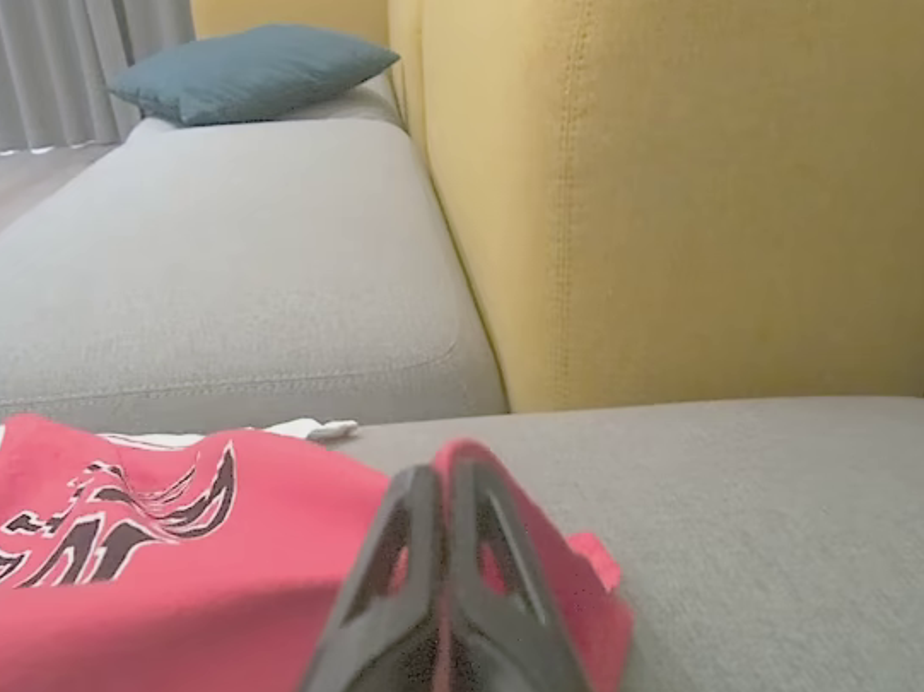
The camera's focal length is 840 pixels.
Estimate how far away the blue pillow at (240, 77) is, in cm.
172.0
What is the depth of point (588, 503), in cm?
38.8
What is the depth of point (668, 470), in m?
0.42
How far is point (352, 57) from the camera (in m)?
1.68
